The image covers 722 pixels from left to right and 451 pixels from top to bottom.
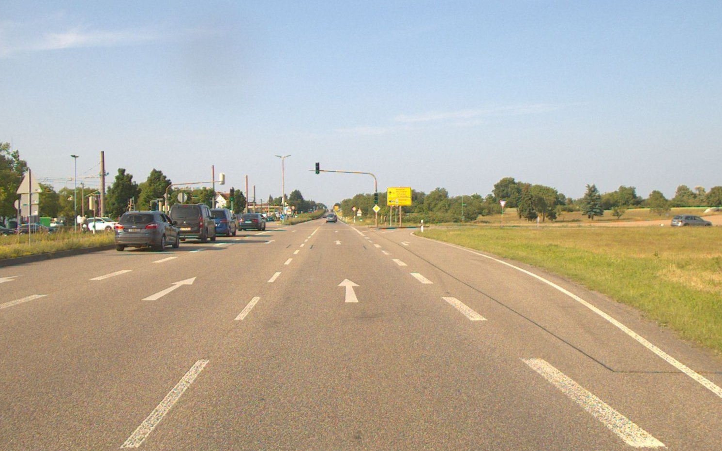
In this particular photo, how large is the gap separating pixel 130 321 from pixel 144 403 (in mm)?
4630

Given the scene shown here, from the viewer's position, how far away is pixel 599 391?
670 cm

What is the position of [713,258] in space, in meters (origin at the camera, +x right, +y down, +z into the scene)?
(10.05, 0.89, 22.49)

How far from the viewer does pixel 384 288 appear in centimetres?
1570

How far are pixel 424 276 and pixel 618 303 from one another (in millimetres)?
5663

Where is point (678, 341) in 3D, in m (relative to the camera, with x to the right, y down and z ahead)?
(3.83, 1.34, 9.54)

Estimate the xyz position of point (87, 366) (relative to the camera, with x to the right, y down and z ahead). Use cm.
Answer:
(-266, 130, 758)

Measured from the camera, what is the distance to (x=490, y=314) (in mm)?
11737

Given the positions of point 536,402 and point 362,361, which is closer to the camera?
point 536,402

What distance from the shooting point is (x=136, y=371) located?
7420 mm

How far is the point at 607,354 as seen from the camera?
28.3 feet

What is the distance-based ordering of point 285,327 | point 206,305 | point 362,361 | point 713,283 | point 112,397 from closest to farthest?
point 112,397 → point 362,361 → point 285,327 → point 206,305 → point 713,283

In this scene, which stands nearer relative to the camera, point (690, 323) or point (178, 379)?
point (178, 379)

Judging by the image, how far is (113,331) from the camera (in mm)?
9794

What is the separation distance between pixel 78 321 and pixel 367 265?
12.4 metres

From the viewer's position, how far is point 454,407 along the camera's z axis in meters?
6.13

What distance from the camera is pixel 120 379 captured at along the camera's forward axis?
6.97 m

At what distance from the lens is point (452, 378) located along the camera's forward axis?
23.9 feet

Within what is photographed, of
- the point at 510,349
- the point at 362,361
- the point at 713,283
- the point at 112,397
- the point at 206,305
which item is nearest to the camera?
the point at 112,397

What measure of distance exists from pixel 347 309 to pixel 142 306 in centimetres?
323

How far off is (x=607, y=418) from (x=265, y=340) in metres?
4.51

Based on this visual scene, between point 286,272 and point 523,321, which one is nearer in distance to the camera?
point 523,321

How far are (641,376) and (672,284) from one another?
30.1 feet
